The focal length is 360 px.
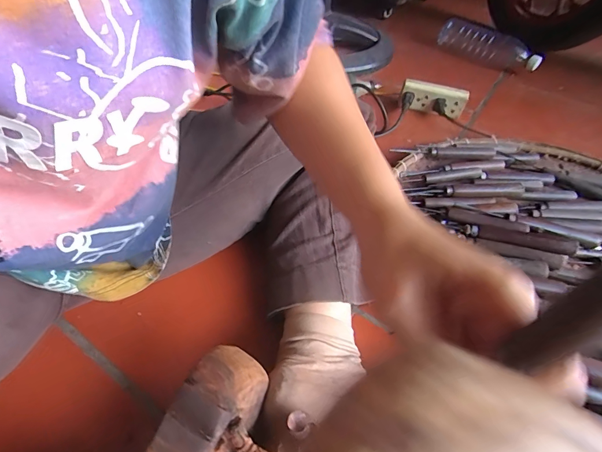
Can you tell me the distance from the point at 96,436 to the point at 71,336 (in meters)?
0.12

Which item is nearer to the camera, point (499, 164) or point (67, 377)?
point (67, 377)

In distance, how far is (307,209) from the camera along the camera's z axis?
416 millimetres

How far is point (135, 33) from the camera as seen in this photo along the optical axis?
0.577ft

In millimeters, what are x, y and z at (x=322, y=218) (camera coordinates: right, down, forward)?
(23, -9, 409)

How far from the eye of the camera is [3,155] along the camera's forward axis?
170mm

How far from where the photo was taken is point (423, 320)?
0.17m

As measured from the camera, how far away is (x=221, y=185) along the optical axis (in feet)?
1.27

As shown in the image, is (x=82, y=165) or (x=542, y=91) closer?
(x=82, y=165)

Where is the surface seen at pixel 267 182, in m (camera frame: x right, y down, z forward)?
(-0.041, -0.051, 0.410)

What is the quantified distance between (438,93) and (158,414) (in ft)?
2.50

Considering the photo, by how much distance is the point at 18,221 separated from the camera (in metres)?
0.21

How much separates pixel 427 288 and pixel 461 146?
1.816 feet

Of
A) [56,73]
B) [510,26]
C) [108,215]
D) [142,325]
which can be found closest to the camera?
[56,73]

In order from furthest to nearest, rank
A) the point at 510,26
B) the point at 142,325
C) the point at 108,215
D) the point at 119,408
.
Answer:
1. the point at 510,26
2. the point at 142,325
3. the point at 119,408
4. the point at 108,215

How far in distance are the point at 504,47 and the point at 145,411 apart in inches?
46.30

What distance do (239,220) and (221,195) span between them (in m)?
0.04

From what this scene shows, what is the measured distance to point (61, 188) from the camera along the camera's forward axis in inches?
8.25

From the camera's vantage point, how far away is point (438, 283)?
6.92 inches

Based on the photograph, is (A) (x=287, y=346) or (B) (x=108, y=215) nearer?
(B) (x=108, y=215)

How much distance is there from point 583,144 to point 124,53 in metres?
0.93

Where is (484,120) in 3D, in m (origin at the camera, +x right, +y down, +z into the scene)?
(0.510, -0.296, 1.054)

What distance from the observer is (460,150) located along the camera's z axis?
2.130 feet
